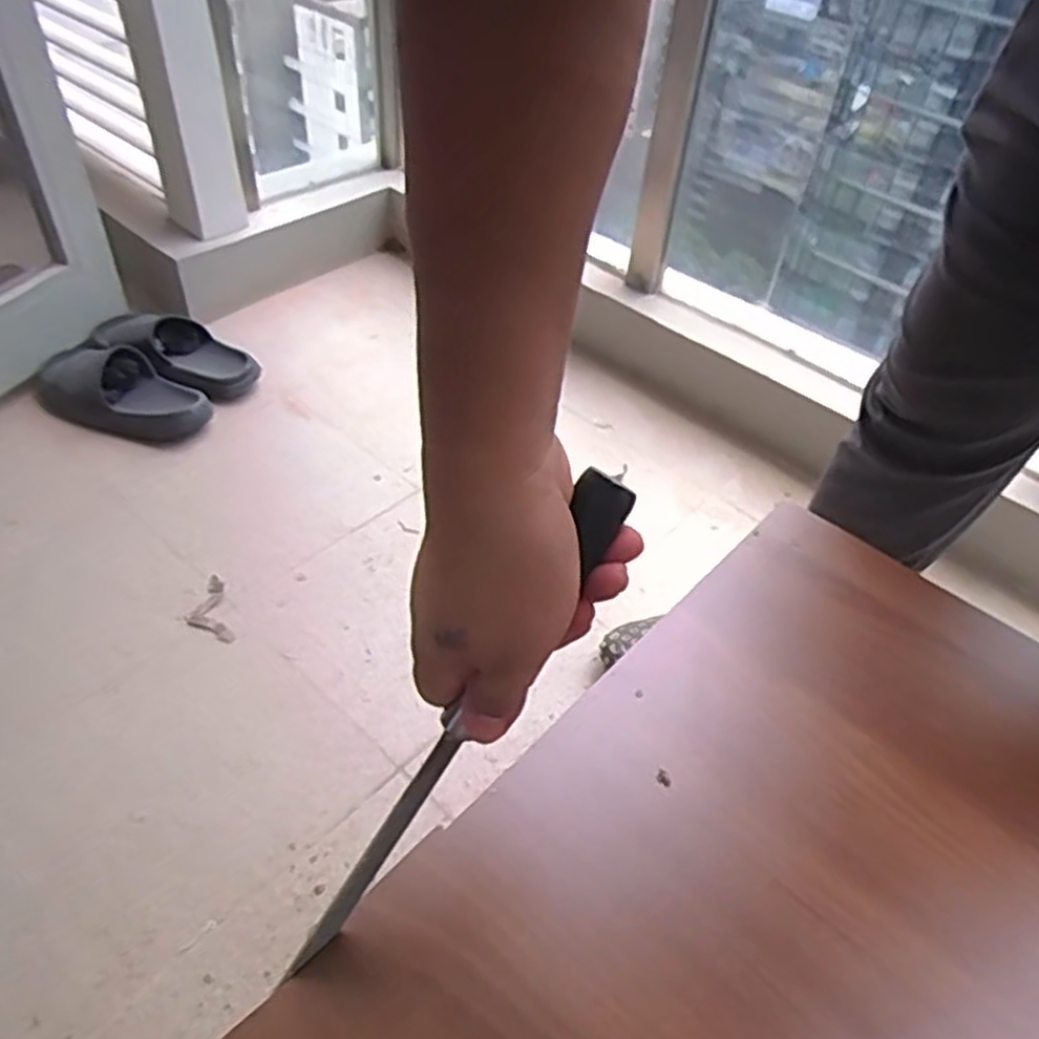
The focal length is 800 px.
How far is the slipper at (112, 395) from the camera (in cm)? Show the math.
Edges: (40, 368), (213, 414)
Real span across the view ≈ 25.8 cm
Span in the image = sqrt((213 - 40)^2 + (414 - 368)^2) = 179 px
Depth = focal length * real span / span in the image = 800 * 25.8 / 179 = 115.3 cm
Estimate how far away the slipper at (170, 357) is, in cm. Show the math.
Edges: (111, 318), (254, 387)
Real span across the view ≈ 24.4 cm
Span in the image = sqrt((254 - 111)^2 + (387 - 318)^2) = 159 px
Depth = focal length * real span / span in the image = 800 * 24.4 / 159 = 122.8 cm
